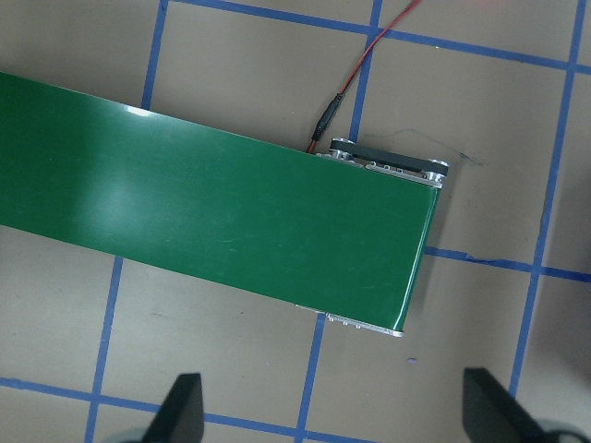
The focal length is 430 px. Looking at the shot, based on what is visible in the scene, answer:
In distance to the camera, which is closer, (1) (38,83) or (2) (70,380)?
(1) (38,83)

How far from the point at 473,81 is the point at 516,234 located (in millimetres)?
187

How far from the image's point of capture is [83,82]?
497mm

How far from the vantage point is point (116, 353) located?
0.51 m

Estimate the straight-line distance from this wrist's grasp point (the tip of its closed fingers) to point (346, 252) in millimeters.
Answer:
279

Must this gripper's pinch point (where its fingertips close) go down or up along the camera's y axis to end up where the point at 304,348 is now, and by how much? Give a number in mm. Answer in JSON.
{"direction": "down", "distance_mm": 94}

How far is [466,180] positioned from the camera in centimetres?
50.1

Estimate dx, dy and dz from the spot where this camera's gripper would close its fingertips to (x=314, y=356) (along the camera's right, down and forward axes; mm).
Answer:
(5, 103, 345)

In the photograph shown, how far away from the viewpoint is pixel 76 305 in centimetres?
50.4

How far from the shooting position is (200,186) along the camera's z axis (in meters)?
0.43

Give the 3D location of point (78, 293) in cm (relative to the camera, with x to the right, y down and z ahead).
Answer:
(-26.3, 8.9, 50.3)

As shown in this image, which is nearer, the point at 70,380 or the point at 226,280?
the point at 226,280

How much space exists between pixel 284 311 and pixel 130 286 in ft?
0.60

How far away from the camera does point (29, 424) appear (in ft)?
1.66

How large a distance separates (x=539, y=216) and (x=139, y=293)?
480mm

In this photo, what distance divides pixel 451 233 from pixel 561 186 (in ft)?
0.46

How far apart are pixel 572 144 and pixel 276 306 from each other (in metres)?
0.40

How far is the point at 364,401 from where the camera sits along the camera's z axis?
1.660ft

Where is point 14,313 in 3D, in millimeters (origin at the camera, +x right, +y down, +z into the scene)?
(-340, 112, 503)

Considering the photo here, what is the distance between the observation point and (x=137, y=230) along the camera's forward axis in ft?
1.43

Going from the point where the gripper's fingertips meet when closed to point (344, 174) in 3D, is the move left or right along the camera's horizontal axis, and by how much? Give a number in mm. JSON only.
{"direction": "right", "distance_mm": 34}

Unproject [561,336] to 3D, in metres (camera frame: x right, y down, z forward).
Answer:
(0.310, 0.140, 0.504)

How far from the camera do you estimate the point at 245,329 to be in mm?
505

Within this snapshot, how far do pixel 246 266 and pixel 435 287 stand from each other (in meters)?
0.23

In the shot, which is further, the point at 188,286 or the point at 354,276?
the point at 188,286
